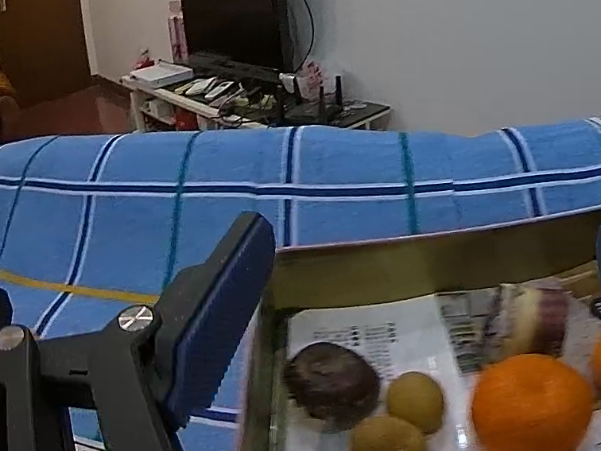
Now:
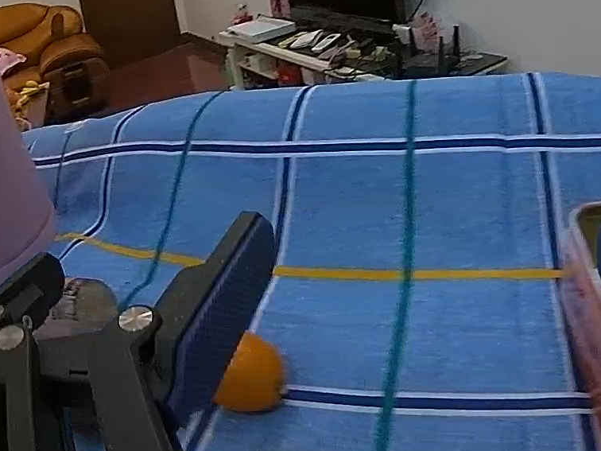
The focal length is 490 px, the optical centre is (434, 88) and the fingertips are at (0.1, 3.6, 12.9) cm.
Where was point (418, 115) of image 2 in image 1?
[190, 163]
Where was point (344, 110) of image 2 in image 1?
[136, 156]
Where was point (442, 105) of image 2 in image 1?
[211, 155]
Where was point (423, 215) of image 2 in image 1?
[183, 250]
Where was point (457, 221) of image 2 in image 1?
[208, 257]
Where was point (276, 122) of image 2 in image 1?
[87, 164]
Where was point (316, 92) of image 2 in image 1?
[123, 140]
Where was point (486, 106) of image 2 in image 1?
[247, 157]
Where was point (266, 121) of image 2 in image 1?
[80, 163]
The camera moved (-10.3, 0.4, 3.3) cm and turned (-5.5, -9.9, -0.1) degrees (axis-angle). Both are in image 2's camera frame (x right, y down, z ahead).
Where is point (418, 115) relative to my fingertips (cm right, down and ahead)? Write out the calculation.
Match in image 1: (190, 163)
Lens distortion: too large to triangulate
Depth by eye ≈ 30.2 cm
Right of the camera = (x - centre x) · depth / focal length = (418 - 434) · 30.2 / 490 = -1.0 cm
Down from the camera = (y - centre y) · depth / focal length = (115 - 88) · 30.2 / 490 = 1.7 cm
Offset = (right, down, depth) - fingertips = (-1.0, 1.7, 30.2) - (0.1, 3.6, 12.9) = (-1.1, -1.9, 17.3) cm
Between the fingers? no
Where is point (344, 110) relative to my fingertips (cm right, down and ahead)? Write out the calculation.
Match in image 1: (136, 156)
Lens distortion: too large to triangulate
Depth by eye ≈ 31.3 cm
Right of the camera = (x - centre x) · depth / focal length = (344 - 434) · 31.3 / 490 = -5.7 cm
Down from the camera = (y - centre y) · depth / focal length = (110 - 88) · 31.3 / 490 = 1.4 cm
Offset = (right, down, depth) - fingertips = (-5.7, 1.4, 31.3) - (0.1, 3.6, 12.9) = (-5.8, -2.2, 18.4) cm
Between the fingers? no
